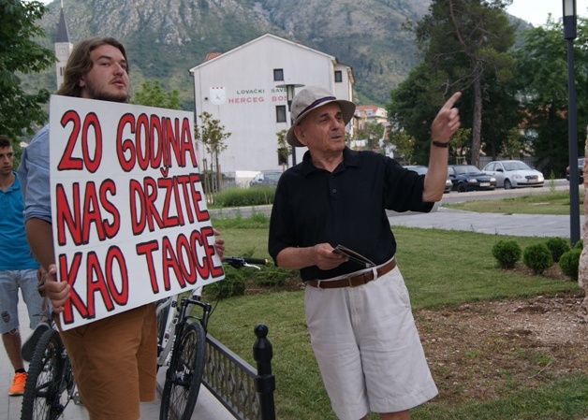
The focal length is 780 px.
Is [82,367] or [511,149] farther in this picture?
[511,149]

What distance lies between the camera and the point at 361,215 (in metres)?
3.51

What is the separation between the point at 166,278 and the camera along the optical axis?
11.7ft

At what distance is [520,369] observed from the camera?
5.45 m

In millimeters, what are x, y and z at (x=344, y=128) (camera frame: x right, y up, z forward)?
(238, 386, 3691)

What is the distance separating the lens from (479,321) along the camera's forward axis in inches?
275

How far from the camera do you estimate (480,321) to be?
6.98 meters

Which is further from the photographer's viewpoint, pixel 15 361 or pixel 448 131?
pixel 15 361

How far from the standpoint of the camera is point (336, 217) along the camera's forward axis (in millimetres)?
3521

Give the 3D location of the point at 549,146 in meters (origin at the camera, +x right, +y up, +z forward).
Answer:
(18.70, 4.67, 57.06)

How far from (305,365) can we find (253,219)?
54.6ft

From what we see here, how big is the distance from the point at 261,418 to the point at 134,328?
3.54 feet

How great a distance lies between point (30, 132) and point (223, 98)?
50918 mm

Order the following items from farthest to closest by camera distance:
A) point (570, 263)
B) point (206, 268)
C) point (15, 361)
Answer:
1. point (570, 263)
2. point (15, 361)
3. point (206, 268)

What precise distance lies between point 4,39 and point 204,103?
175 ft

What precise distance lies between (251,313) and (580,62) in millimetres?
51621

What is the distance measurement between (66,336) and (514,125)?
58342 mm

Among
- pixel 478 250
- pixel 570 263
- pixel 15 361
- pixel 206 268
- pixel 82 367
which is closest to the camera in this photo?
pixel 82 367

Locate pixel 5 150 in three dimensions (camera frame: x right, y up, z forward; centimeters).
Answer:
(-234, 48, 630)

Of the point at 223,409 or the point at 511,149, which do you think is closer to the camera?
the point at 223,409

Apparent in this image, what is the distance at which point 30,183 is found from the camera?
3135 millimetres

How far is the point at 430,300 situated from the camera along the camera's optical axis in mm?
8227

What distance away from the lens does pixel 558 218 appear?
61.0ft
